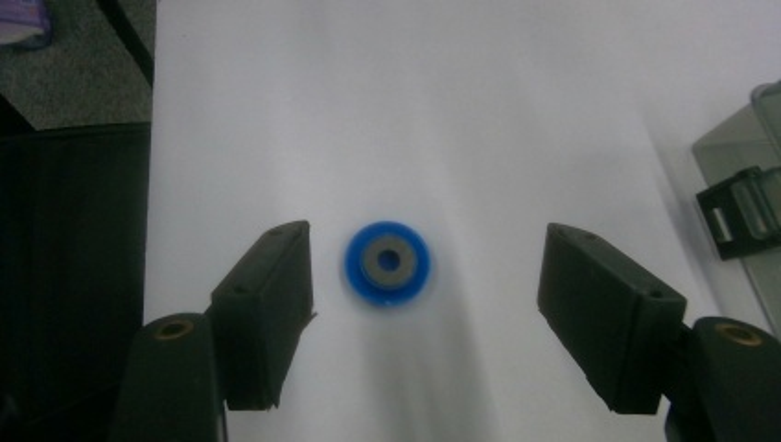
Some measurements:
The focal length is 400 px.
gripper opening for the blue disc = 2.9 cm
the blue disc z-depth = 13.7 cm
